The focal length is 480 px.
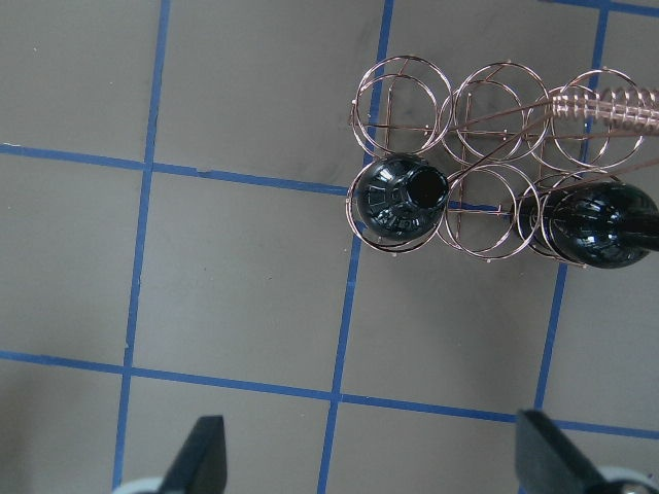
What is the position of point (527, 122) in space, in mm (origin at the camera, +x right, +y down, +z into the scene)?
(212, -134, 525)

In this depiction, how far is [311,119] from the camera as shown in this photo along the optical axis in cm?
53.0

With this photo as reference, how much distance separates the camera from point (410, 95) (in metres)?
0.528

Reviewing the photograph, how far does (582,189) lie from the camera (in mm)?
396

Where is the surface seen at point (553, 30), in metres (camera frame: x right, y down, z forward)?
(0.240, -0.236, 0.522)

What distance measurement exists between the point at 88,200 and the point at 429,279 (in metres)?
0.398

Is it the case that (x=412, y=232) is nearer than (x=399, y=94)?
Yes

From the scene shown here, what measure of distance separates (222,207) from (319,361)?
210mm

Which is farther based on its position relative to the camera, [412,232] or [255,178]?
[255,178]

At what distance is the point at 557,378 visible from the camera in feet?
1.818

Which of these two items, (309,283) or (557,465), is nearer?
(557,465)

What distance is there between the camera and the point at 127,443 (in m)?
0.561

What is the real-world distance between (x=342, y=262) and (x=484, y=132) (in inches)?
8.48

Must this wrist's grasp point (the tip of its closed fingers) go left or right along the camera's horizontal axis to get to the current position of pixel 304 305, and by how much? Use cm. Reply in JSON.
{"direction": "left", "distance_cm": 4.7}

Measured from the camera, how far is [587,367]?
0.553 meters

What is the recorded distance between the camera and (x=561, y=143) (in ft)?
1.748

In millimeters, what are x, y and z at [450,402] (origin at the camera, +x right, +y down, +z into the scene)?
(135, 186, 557)

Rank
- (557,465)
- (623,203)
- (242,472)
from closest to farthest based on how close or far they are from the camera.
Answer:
(557,465) < (623,203) < (242,472)

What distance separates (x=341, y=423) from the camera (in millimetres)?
559

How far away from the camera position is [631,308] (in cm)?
54.7

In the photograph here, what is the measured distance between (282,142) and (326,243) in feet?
0.405

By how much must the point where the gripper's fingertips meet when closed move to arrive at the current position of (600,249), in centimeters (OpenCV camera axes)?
(19.6, -5.6, 21.1)

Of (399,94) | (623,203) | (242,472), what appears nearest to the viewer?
(623,203)

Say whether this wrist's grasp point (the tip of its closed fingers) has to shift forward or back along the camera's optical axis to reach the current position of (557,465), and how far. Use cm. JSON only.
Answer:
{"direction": "back", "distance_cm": 4.2}

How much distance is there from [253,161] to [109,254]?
7.75 inches

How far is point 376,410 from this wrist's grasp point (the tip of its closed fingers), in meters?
0.422

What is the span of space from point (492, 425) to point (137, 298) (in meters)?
0.439
